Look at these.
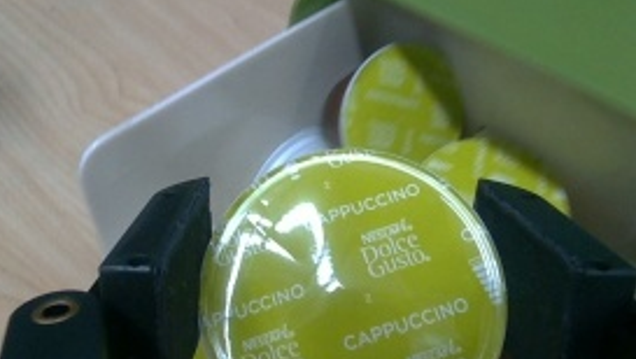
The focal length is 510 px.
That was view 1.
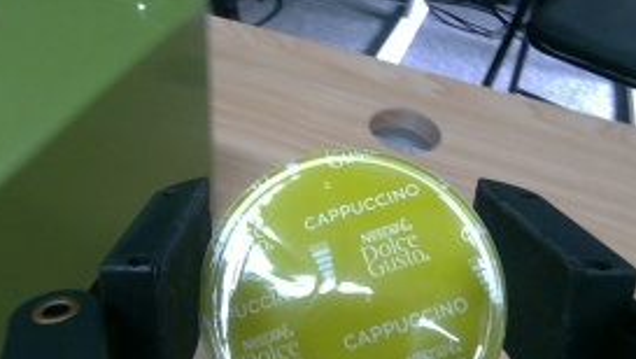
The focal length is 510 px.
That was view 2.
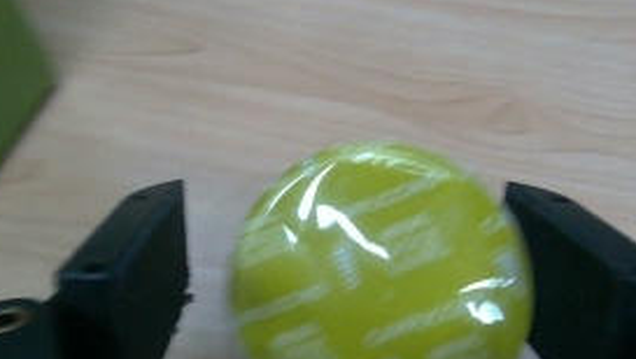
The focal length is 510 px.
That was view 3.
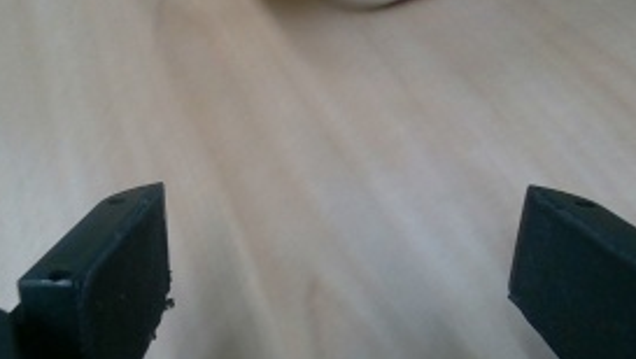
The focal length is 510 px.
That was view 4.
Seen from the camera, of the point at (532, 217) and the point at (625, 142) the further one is the point at (625, 142).
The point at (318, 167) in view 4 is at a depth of 147 millimeters.
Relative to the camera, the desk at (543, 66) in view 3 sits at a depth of 177 millimeters.
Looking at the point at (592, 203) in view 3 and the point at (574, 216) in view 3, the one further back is the point at (592, 203) in view 3.
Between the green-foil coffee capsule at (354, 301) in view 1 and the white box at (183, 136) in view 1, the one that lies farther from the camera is the white box.
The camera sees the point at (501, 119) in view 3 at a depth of 162 millimeters.
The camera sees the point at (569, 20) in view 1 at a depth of 165 millimeters.
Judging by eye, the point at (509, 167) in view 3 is 151 millimeters from the camera.
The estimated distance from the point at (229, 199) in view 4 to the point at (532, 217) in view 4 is 79 millimeters.
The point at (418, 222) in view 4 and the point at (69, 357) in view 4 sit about 95 millimeters from each other.
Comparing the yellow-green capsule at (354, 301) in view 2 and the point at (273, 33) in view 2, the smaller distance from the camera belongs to the yellow-green capsule at (354, 301) in view 2.
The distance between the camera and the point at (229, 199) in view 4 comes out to 140 millimeters.
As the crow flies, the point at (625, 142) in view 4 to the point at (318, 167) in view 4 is 92 millimeters.
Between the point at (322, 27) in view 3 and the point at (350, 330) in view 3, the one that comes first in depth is the point at (350, 330) in view 3.
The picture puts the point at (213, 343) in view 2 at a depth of 73 millimeters.
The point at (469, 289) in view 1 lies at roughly 73 millimeters from the camera.
